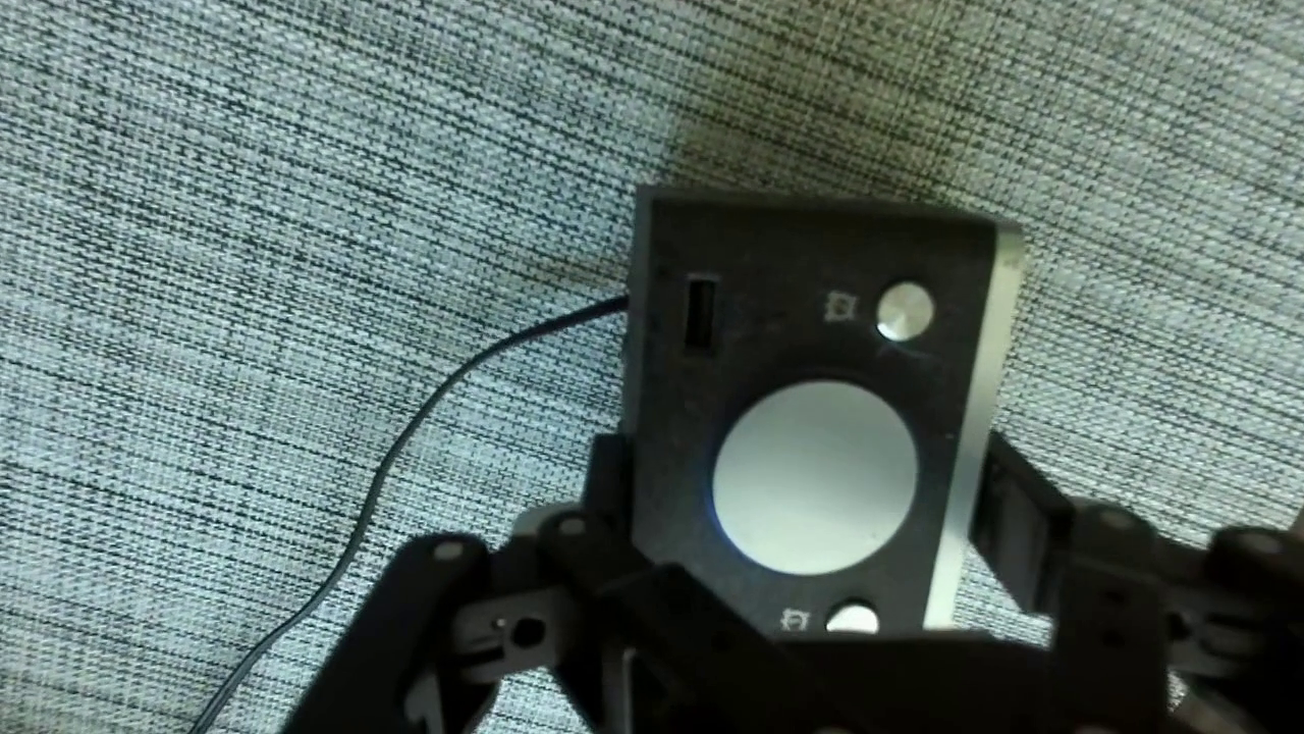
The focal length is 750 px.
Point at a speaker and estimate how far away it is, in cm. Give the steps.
Pixel: (821, 309)
Endpoints: (622, 405), (989, 427)
Size in the image = sqrt((989 - 622)^2 + (427 - 405)^2) = 368 px
Actual size ≈ 7.0 cm
Depth = focal length * actual size / size in the image = 750 * 7.0 / 368 = 14.3 cm
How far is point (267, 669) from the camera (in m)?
0.225
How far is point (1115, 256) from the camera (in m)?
0.200
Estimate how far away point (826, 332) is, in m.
0.137
